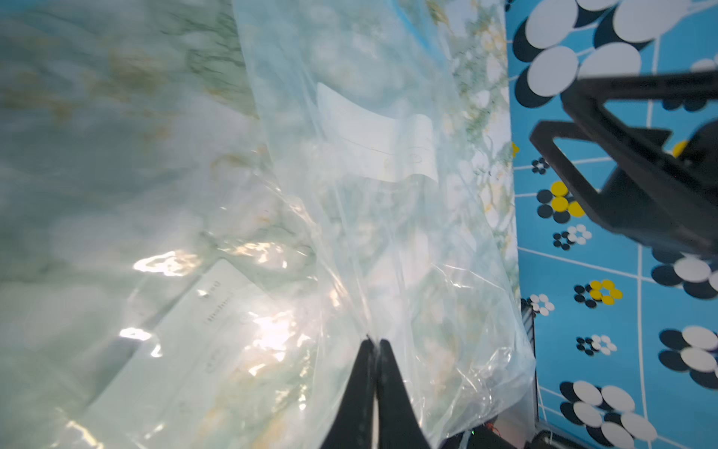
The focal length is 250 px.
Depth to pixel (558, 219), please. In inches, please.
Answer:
20.0
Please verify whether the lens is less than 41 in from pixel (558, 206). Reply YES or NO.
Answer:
YES
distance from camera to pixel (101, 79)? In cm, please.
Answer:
12.1
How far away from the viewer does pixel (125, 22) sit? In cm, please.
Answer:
12.6
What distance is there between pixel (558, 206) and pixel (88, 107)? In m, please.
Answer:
0.637
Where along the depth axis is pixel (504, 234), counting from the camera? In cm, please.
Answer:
46.2
